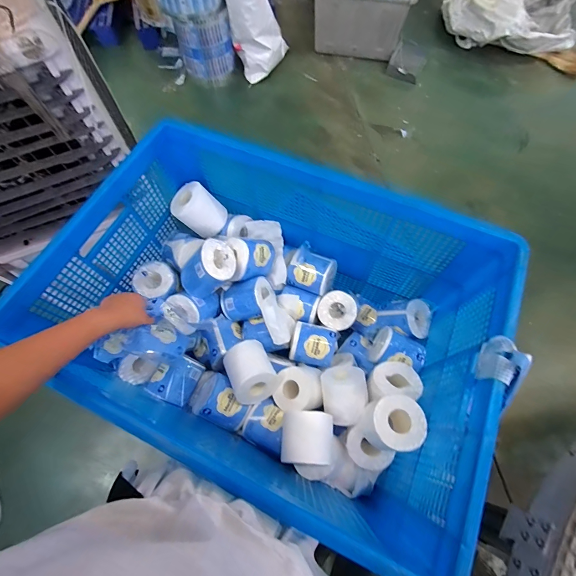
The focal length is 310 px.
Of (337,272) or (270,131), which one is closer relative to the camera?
(337,272)

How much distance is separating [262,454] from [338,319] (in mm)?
368

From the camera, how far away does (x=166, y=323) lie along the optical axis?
25.98 inches

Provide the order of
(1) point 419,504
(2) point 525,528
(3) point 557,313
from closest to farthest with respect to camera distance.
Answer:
(1) point 419,504
(2) point 525,528
(3) point 557,313

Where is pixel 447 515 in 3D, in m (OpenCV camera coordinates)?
(0.220, 0.314, 0.430)

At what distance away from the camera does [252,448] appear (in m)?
0.712

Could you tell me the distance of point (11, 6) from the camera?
609 mm

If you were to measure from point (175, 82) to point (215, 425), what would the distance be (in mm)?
2562

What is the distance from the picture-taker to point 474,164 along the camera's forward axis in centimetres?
194.6

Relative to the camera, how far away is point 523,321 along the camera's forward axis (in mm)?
1754

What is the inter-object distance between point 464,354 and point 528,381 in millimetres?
1369

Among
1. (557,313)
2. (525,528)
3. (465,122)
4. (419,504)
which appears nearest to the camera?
(419,504)

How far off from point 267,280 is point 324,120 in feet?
5.994

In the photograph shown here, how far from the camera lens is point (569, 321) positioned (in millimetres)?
1636

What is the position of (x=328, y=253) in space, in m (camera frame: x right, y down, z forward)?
(0.110, -0.095, 0.846)

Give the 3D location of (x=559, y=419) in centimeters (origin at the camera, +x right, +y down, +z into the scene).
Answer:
(116.7, 56.7, 134.0)

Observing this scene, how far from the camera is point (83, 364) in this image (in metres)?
0.687

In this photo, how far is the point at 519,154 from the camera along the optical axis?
1.996 metres

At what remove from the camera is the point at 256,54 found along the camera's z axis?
7.355 ft

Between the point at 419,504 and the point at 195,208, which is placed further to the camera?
the point at 195,208

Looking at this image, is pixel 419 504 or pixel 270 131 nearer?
pixel 419 504

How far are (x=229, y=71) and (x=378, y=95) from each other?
112.7 centimetres

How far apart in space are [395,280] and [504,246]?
293 millimetres
